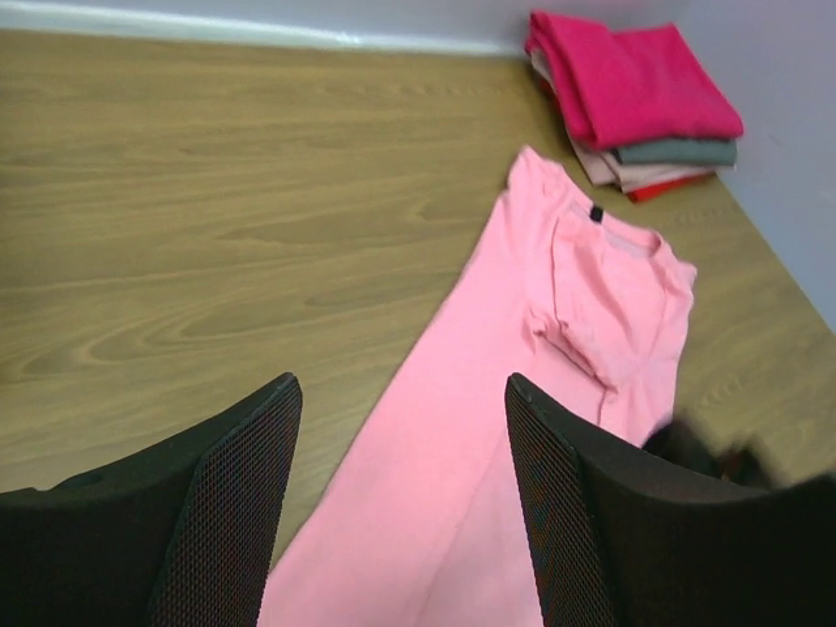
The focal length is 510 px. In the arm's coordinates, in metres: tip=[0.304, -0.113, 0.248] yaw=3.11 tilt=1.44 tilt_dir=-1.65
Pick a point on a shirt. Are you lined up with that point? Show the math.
Shirt: at (444, 497)
Where the gripper would land, going straight down: (284, 521)
Gap right in the image ≈ 0.114 m
Gap up in the image ≈ 0.026 m
Image right, in the arm's axes = (cos(yaw), sin(yaw)) = (cos(3.11), sin(3.11)) = (-1.000, 0.032)
Image up, in the arm's axes = (-sin(yaw), cos(yaw)) = (-0.032, -1.000)
Move = gap right × image right + gap up × image up = 0.114 × (-1.000, 0.032) + 0.026 × (-0.032, -1.000) = (-0.115, -0.022) m
New position = tip + move = (0.304, -0.113) + (-0.115, -0.022) = (0.189, -0.135) m
Length of the move = √((-0.115)² + (-0.022)²) = 0.117 m
Lined up (within 0.02 m)? 0.117 ≥ 0.02, so no
